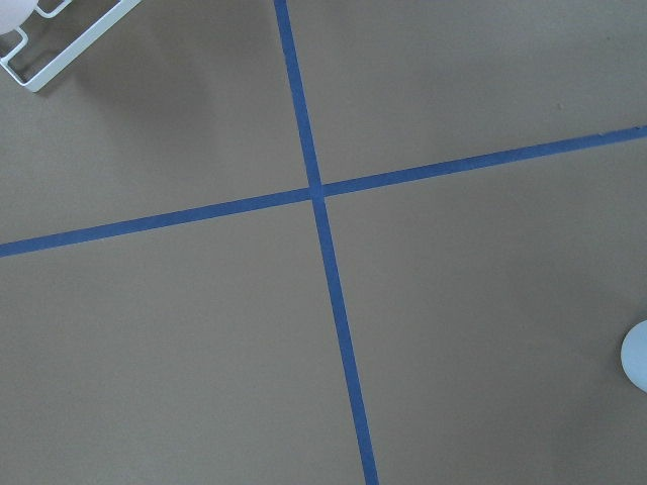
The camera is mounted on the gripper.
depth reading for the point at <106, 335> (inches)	14.3
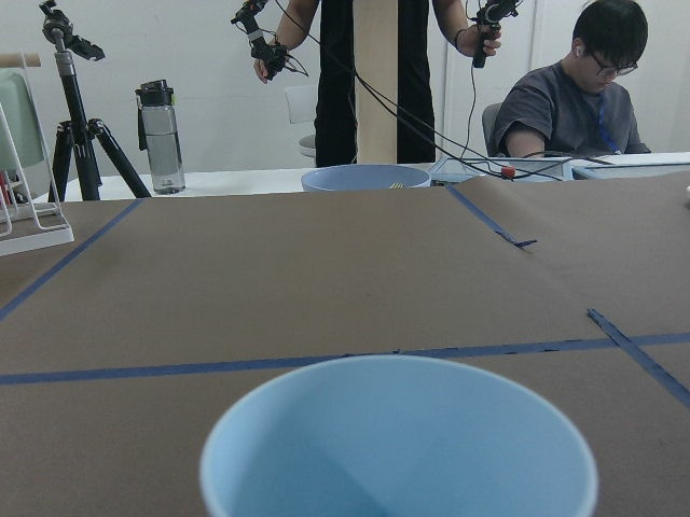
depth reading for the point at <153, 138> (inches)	40.9
